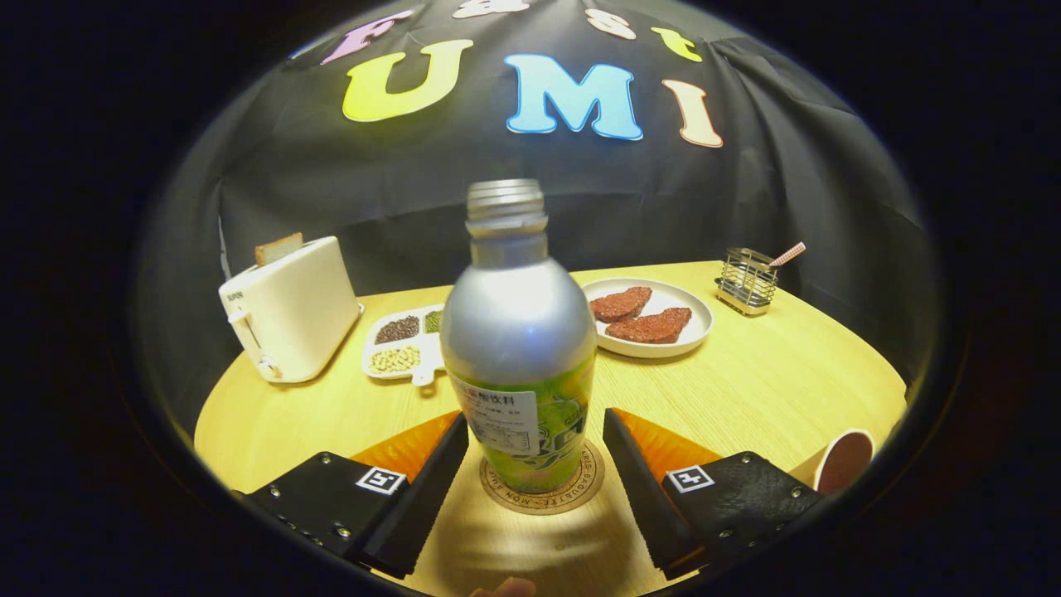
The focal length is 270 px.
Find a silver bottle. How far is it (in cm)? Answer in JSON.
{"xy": [517, 332], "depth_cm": 7.6}
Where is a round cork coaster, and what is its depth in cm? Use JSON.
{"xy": [540, 504], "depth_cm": 11.9}
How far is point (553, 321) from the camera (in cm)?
7.9
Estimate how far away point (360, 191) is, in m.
0.415
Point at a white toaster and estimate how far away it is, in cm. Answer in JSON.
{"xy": [315, 313], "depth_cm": 24.3}
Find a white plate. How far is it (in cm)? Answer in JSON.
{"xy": [668, 297], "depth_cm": 37.7}
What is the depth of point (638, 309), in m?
0.341
